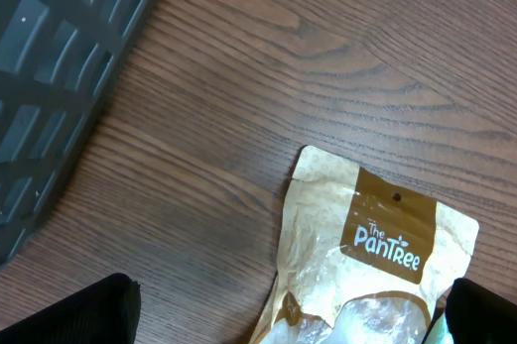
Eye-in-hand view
The tan Pantree pouch at (377, 243) sits 21 cm from the camera.
Relative to my fingers, the tan Pantree pouch at (377, 243) is on my right.
